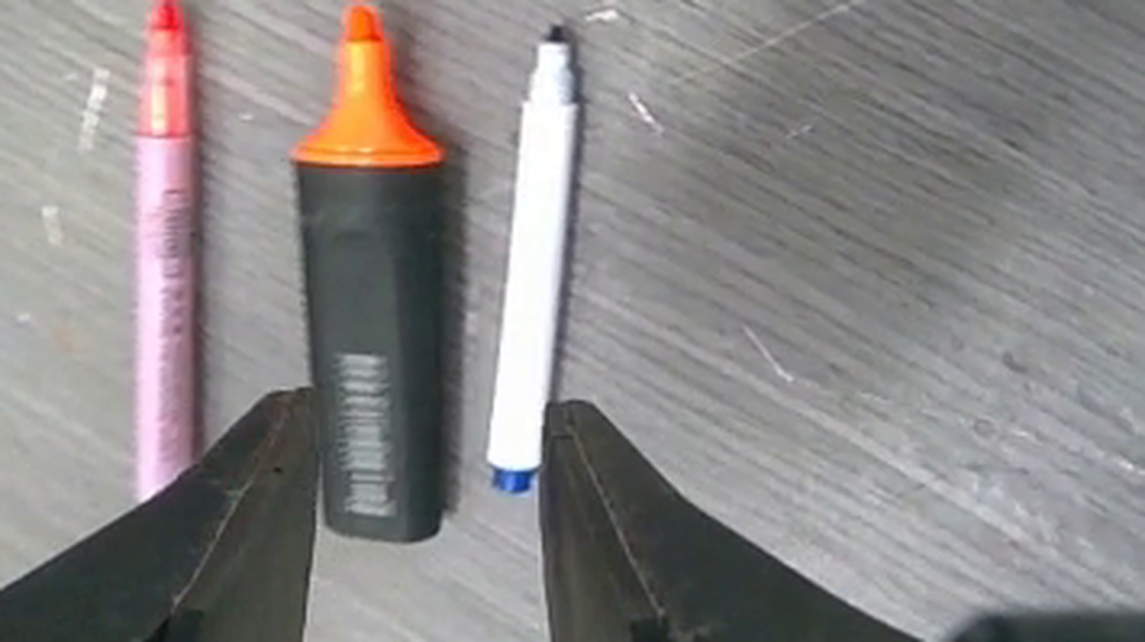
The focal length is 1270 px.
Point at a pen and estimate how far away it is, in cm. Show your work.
Pixel: (372, 195)
Endpoints: (369, 8), (369, 537)
Size in pixels = 537 - 8 = 529 px
True size ≈ 9.8 cm
Depth = focal length * true size / size in pixels = 1270 * 9.8 / 529 = 23.5 cm
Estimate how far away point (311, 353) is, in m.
0.237
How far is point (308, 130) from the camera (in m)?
0.240
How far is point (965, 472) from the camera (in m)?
0.216
